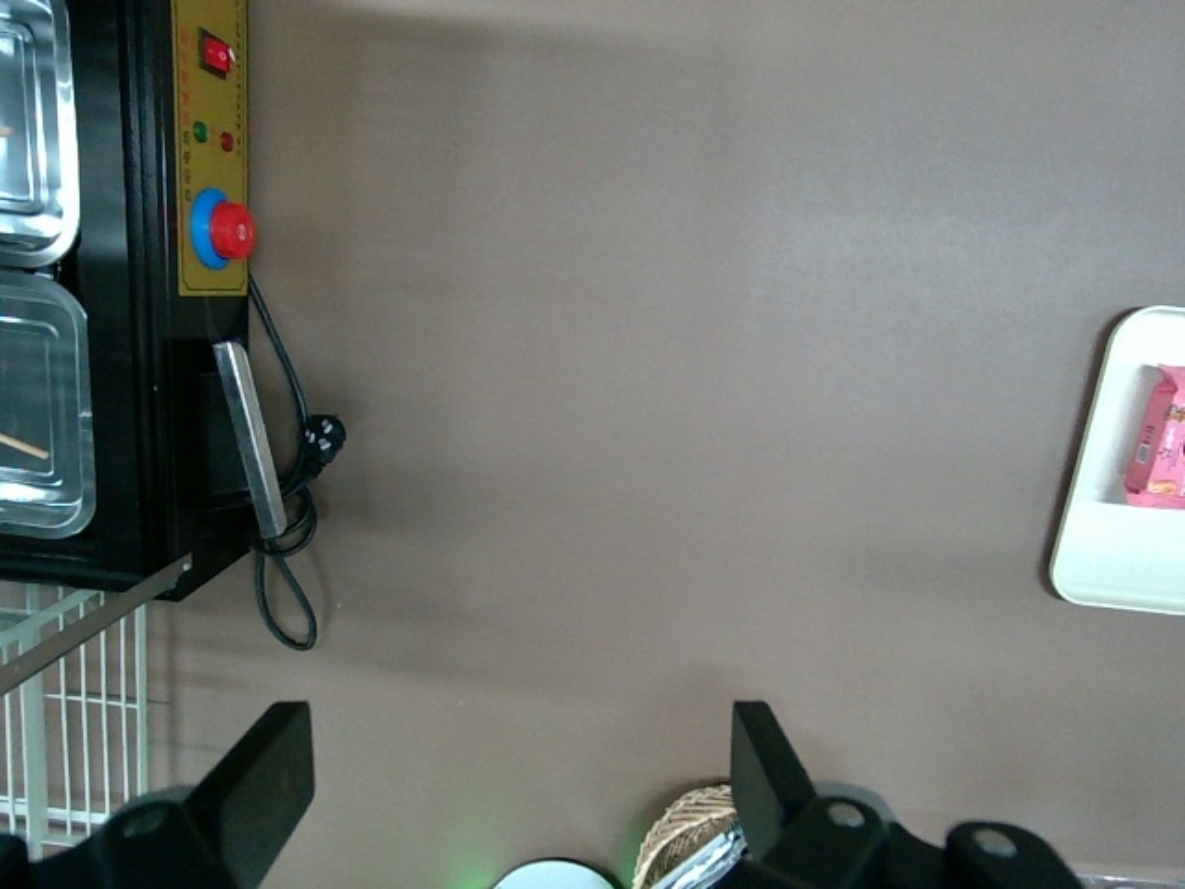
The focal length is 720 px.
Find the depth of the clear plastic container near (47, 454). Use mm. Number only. 488
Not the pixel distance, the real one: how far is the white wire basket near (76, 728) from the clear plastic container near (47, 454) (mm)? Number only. 371
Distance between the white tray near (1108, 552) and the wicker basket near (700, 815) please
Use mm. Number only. 425
